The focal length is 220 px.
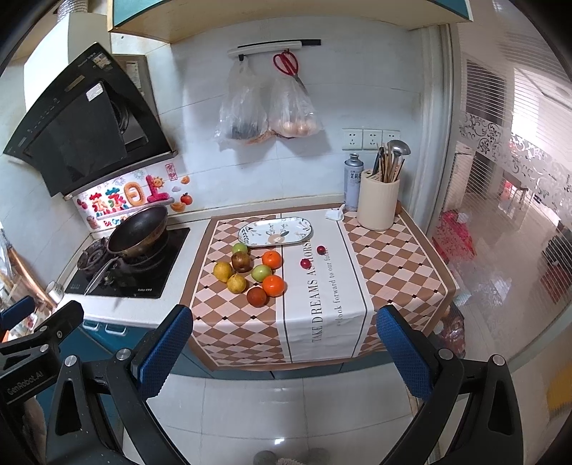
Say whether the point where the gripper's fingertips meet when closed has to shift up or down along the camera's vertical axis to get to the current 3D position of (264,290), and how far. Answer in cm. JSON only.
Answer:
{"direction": "down", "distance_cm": 9.5}

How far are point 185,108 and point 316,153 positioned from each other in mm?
556

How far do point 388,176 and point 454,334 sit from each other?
90.6 centimetres

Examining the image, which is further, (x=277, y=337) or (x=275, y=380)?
(x=275, y=380)

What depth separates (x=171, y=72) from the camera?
1.826ft

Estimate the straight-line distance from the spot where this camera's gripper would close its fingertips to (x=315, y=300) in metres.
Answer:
0.487

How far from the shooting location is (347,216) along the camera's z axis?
2.894 ft

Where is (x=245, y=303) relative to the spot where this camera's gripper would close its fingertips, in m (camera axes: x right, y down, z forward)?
(-0.114, 0.137, 0.479)

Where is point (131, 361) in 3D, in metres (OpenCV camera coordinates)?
(-0.060, 0.046, 0.061)

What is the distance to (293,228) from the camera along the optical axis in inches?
33.14

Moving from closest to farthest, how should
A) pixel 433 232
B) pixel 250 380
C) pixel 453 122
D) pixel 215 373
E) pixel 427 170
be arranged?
1. pixel 453 122
2. pixel 427 170
3. pixel 433 232
4. pixel 215 373
5. pixel 250 380

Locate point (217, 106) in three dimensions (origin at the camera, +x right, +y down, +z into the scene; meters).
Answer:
(-0.246, -0.505, 0.677)

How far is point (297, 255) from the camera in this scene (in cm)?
73.8

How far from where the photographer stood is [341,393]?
96.5 centimetres

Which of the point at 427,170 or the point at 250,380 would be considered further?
the point at 250,380

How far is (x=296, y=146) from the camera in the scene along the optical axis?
806mm

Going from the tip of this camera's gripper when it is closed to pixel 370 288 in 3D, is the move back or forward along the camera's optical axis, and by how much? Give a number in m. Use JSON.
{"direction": "forward", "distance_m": 0.466}

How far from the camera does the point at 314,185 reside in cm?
92.3

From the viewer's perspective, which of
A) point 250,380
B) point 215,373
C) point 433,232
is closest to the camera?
point 433,232

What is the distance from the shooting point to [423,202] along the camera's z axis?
814mm

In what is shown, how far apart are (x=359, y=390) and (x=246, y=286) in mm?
905

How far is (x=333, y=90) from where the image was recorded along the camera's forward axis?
0.652 metres

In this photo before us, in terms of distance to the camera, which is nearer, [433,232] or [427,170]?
[427,170]

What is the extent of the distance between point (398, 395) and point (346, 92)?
1471mm

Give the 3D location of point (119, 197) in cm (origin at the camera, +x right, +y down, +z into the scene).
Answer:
(-84.4, -23.2, 87.9)

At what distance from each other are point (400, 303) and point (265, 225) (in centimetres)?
56.8

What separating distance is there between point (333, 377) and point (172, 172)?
1.318m
